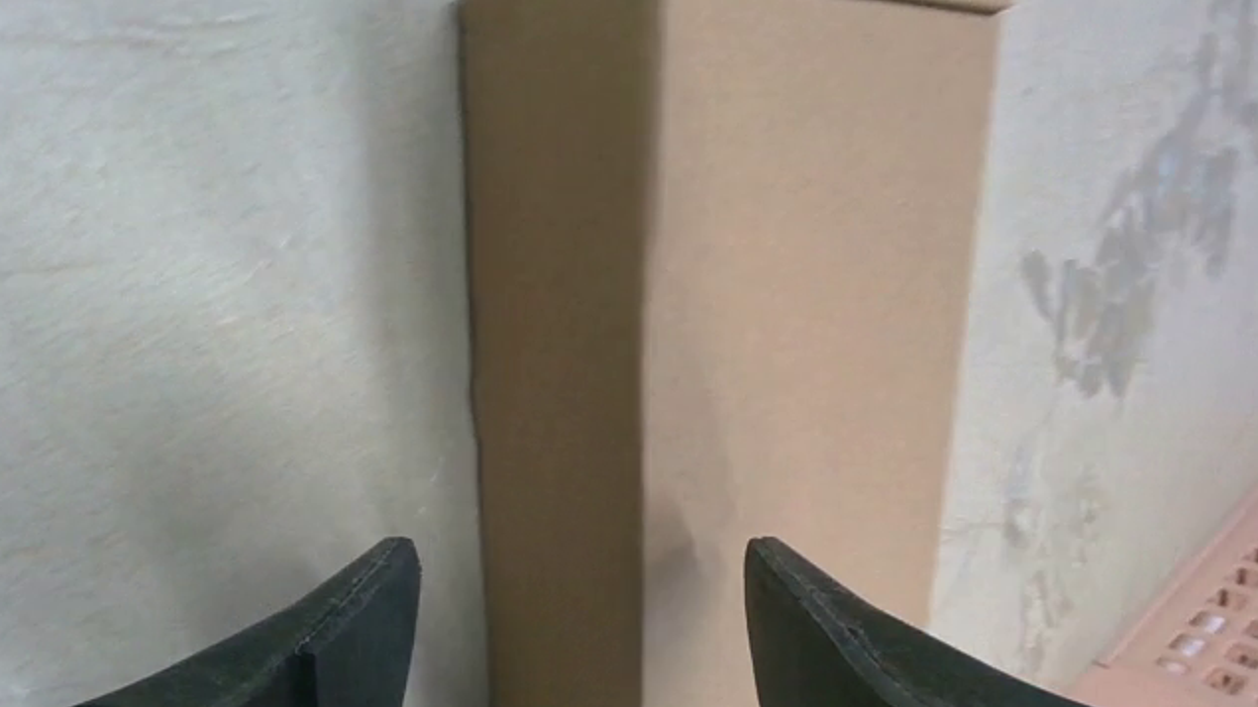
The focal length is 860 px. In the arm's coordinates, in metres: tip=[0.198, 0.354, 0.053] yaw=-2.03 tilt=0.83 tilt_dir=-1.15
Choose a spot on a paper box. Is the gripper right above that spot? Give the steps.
Paper box: at (724, 373)
Spot straight below the gripper: (457, 485)
Gap right in the picture ≈ 0.025 m
Gap up in the picture ≈ 0.030 m
Picture right, in the arm's axes = (cos(yaw), sin(yaw)) = (cos(-2.03), sin(-2.03)) = (-0.443, -0.896)
Picture up, in the arm's axes = (-sin(yaw), cos(yaw)) = (0.896, -0.443)
Move = gap right × picture right + gap up × picture up = 0.025 × (-0.443, -0.896) + 0.030 × (0.896, -0.443) = (0.016, -0.036) m
New position = tip + move = (0.198, 0.354) + (0.016, -0.036) = (0.214, 0.318) m
Distance to move = √(0.016² + (-0.036)²) = 0.039 m
Lined up (within 0.02 m)? 0.039 ≥ 0.02, so no
